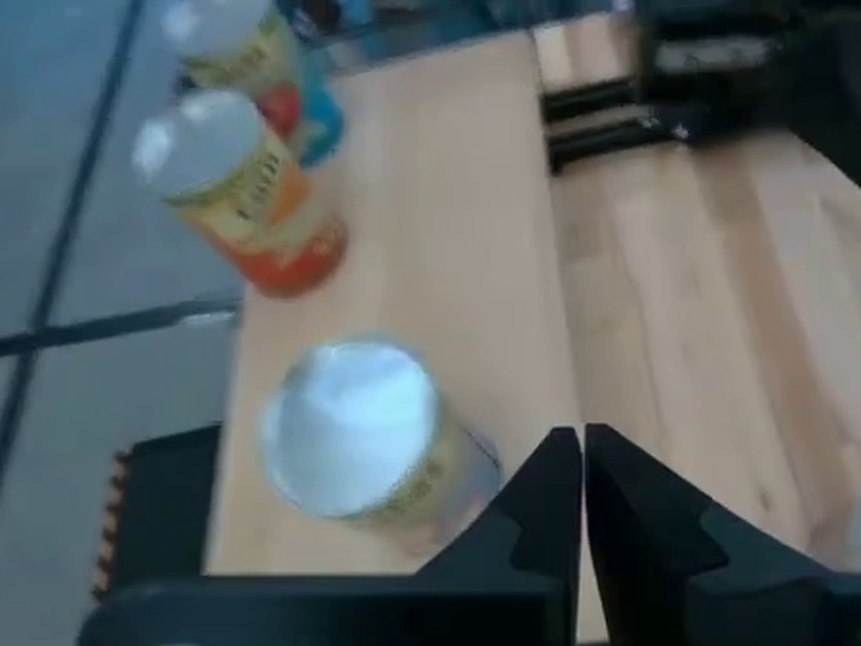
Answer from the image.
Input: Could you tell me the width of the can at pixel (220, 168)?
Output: 5.8 cm
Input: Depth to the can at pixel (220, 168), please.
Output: 28.1 cm
